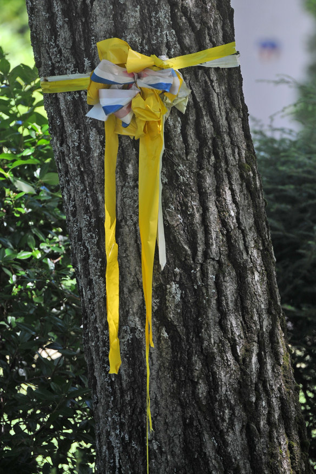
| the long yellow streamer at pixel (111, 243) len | 0.57 meters. |
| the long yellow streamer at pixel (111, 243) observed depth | 1.48 meters. |
